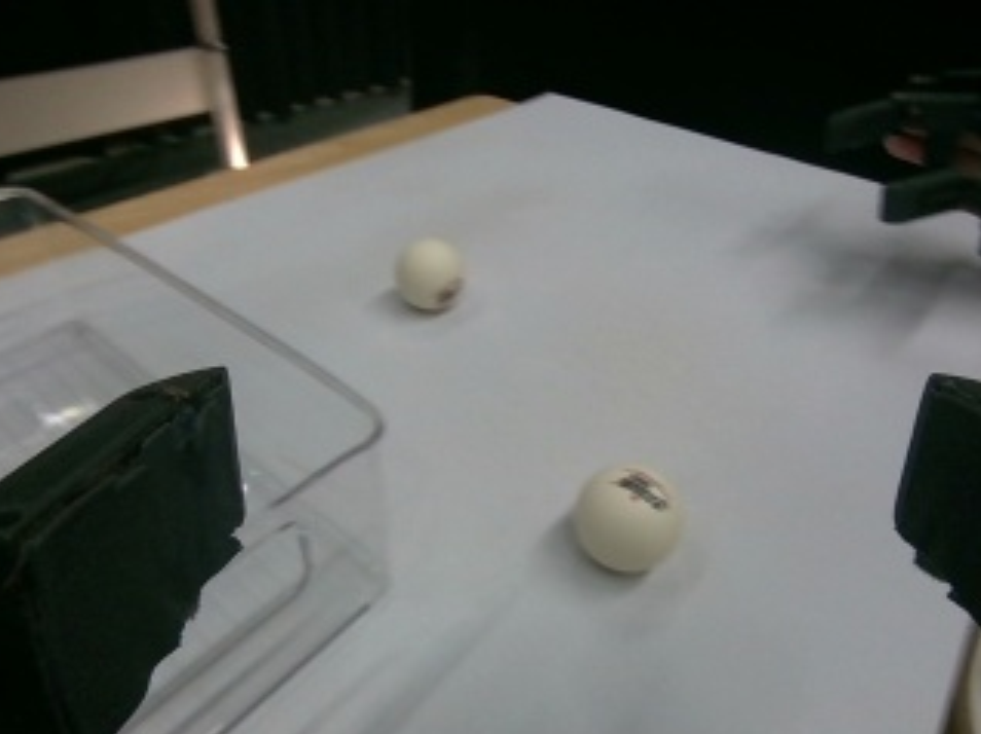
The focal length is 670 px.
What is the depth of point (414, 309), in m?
0.390
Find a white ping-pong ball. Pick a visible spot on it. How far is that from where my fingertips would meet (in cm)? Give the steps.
Where the fingertips would meet: pixel (563, 415), depth: about 11.4 cm
White ping-pong ball: pixel (630, 504), depth: about 23.6 cm
Ahead = object depth - fingertip depth = 23.6 - 11.4 = 12.2 cm
Right of the fingertips: about 3.4 cm
Down from the fingertips: about 4.0 cm
Straight-line distance = sqrt(ahead^2 + right^2 + down^2) = sqrt(12.2^2 + 3.4^2 + 4.0^2) = 13.3 cm
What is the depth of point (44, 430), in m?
0.298
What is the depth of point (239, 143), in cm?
170.3
